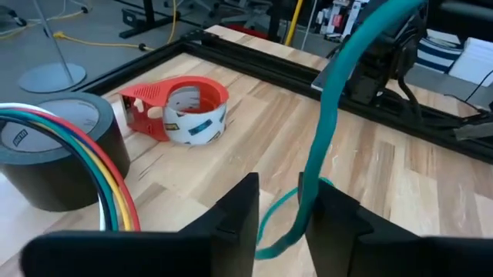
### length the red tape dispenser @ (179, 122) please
About 132 mm, I think.

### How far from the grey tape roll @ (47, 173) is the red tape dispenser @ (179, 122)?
About 137 mm apart.

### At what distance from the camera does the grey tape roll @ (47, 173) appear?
Maybe 209 mm.

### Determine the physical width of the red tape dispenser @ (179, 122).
83 mm wide.

